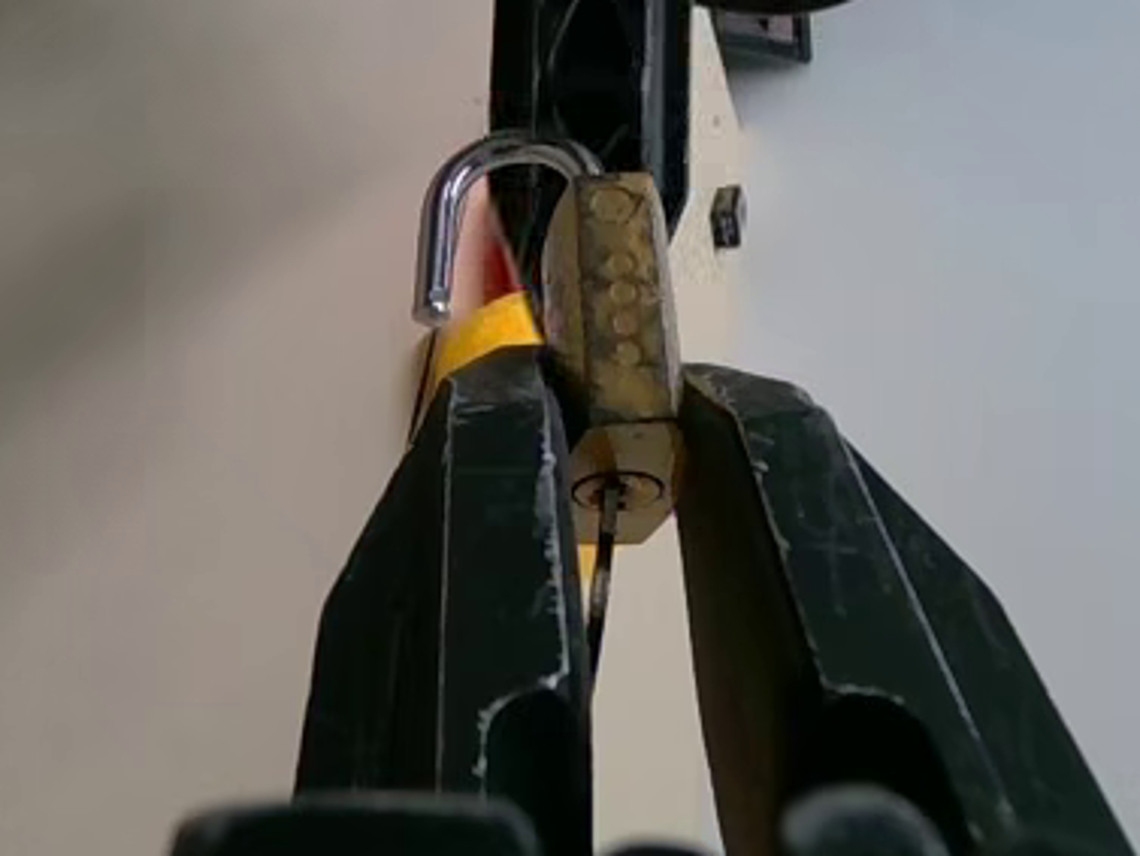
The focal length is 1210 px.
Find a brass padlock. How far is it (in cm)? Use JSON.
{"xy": [609, 279], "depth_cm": 10.9}
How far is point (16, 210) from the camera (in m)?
0.203
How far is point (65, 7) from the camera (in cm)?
21.8
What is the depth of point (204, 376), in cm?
25.1
